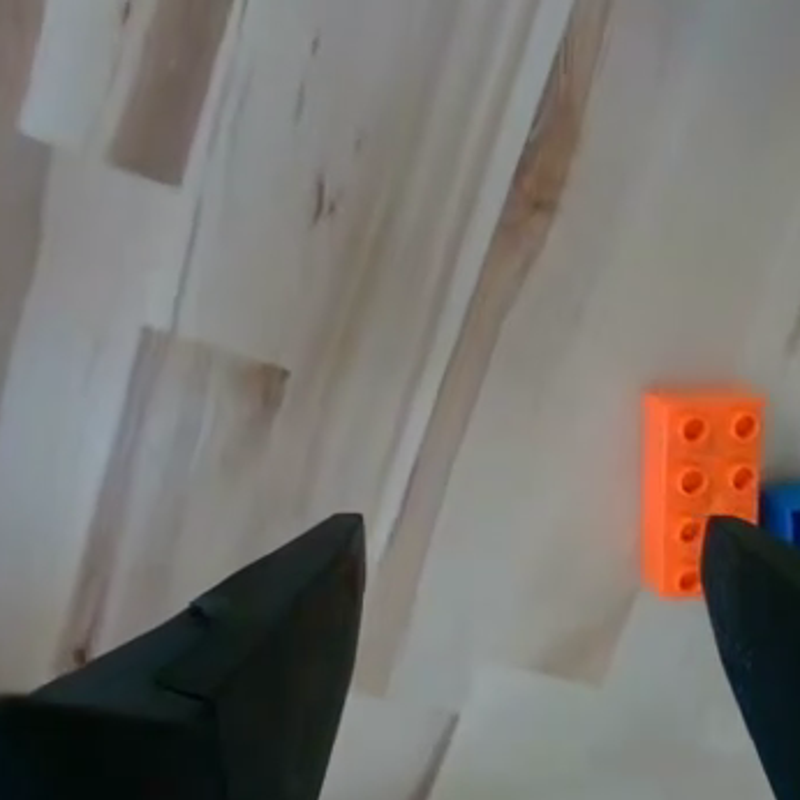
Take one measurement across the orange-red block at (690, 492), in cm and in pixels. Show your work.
Real size ≈ 3.4 cm
Edge pixels: (643, 492), (757, 492)
Apparent size = 757 − 643 = 114 px
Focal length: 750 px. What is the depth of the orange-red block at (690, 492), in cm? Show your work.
Depth = focal length × real size ÷ apparent size = 750 × 3.4 ÷ 114 = 22.4 cm
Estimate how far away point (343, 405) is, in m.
0.231
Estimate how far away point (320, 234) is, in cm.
21.9
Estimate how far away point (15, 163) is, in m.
0.202
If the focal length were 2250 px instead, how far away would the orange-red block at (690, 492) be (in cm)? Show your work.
Depth = focal length × real size ÷ apparent size = 2250 × 3.4 ÷ 114 = 67.1 cm
